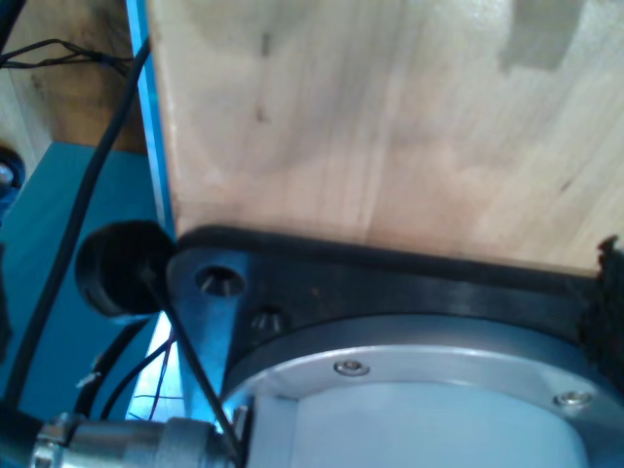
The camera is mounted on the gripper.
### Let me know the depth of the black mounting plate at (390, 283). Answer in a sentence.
In this image, the depth of the black mounting plate at (390, 283) is roughly 0.133 meters.

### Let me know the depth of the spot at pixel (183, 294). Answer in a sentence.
In this image, the depth of the spot at pixel (183, 294) is roughly 0.144 meters.

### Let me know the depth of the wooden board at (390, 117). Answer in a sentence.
In this image, the depth of the wooden board at (390, 117) is roughly 0.106 meters.

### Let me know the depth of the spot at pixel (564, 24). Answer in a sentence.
In this image, the depth of the spot at pixel (564, 24) is roughly 0.091 meters.

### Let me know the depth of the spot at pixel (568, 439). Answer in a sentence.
In this image, the depth of the spot at pixel (568, 439) is roughly 0.147 meters.

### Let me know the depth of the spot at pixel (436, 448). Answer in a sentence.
In this image, the depth of the spot at pixel (436, 448) is roughly 0.130 meters.

